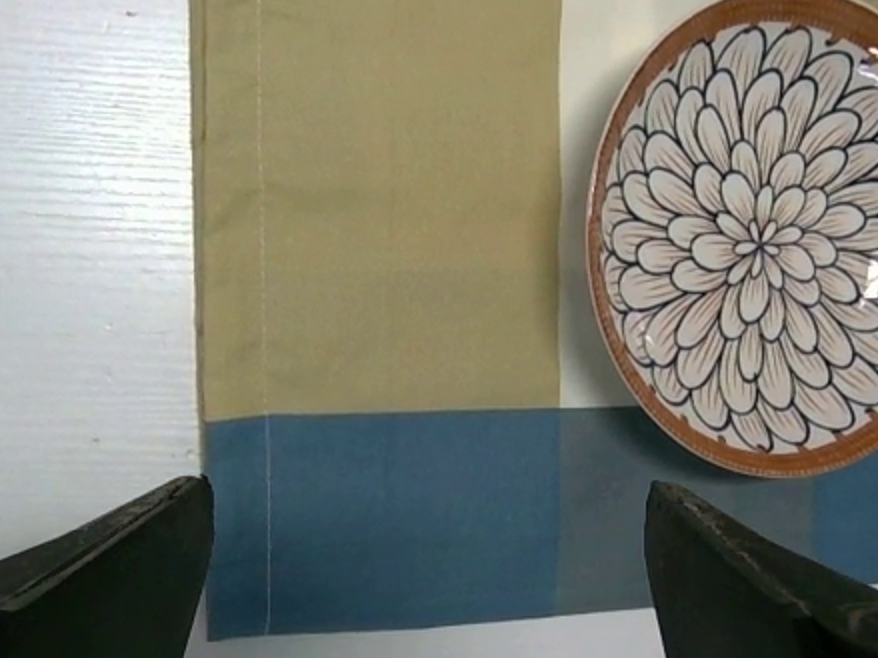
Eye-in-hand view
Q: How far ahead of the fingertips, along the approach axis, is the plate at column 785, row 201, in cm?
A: Approx. 22.2cm.
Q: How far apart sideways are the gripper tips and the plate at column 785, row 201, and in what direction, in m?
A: Right: 0.157m.
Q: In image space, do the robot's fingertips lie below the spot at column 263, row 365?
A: Yes.
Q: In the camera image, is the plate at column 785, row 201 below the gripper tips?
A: No.
